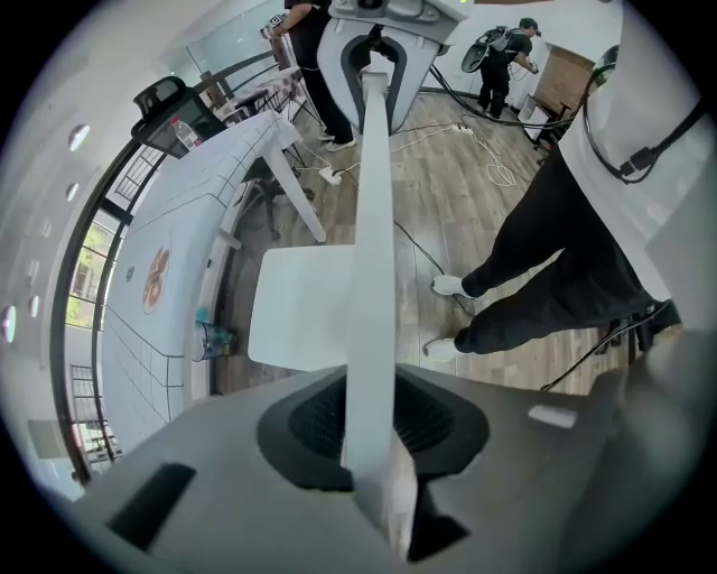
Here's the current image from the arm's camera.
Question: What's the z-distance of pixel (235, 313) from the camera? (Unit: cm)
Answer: 100.4 cm

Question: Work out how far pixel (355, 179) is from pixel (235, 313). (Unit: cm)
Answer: 132.0 cm

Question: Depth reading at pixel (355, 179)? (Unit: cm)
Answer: 119.6 cm

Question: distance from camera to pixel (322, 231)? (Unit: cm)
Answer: 98.9 cm

